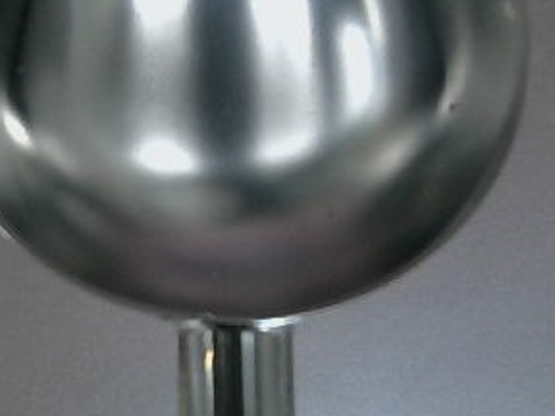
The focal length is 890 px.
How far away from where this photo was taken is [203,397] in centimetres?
11.3

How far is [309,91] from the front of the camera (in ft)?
0.38

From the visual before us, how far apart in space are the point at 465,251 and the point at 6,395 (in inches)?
7.78

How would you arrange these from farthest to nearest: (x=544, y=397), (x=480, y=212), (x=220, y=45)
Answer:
(x=544, y=397)
(x=480, y=212)
(x=220, y=45)

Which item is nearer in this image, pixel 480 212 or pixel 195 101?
pixel 195 101

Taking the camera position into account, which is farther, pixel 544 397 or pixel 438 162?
pixel 544 397

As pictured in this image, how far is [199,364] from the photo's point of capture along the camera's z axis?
0.377ft

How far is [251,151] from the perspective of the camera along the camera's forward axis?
11.4 cm

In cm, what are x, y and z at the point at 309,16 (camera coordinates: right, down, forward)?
(0.4, -2.5, 11.5)

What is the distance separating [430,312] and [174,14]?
0.924 ft

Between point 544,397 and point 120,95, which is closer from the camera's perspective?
point 120,95

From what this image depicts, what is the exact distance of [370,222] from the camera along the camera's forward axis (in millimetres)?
122

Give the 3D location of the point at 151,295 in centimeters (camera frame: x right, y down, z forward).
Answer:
(-1.7, 1.2, 11.9)

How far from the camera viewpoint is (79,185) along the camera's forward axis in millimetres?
116

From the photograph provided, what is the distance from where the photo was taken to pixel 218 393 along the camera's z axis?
0.11 m

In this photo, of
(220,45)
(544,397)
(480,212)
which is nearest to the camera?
(220,45)

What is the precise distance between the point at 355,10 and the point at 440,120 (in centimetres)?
2.0

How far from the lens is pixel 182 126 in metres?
0.11

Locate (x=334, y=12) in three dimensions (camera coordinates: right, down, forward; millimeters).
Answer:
(7, -25, 116)

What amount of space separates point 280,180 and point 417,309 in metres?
0.27

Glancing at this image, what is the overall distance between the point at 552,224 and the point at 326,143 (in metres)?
0.26

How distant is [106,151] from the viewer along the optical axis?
11.4 cm

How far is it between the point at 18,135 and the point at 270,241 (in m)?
0.04
